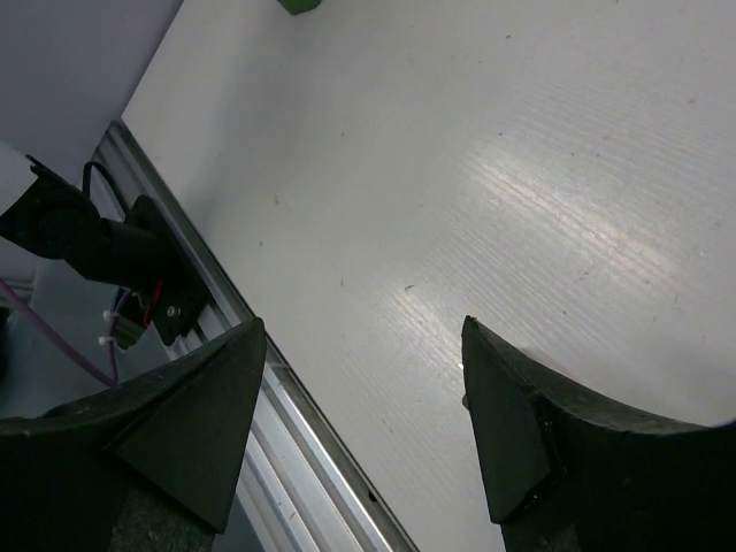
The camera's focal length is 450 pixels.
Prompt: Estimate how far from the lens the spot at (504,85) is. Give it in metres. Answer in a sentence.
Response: The distance between the camera and the spot at (504,85) comes out to 0.292 m.

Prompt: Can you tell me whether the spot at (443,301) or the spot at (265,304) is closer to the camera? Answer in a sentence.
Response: Checking the spot at (443,301) against the spot at (265,304), the one with less depth is the spot at (443,301).

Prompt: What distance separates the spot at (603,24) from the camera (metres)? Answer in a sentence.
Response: The range from the camera to the spot at (603,24) is 0.263 m.

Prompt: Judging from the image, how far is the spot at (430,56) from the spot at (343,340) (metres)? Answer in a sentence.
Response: The vector from the spot at (430,56) to the spot at (343,340) has a length of 0.218 m.

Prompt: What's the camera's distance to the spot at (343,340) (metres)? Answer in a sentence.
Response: The distance between the lens and the spot at (343,340) is 0.322 m.

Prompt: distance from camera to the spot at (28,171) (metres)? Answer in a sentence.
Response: The scene depth at the spot at (28,171) is 0.349 m.

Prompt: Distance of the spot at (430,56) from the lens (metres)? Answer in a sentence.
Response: Looking through the camera, the spot at (430,56) is about 0.333 m away.

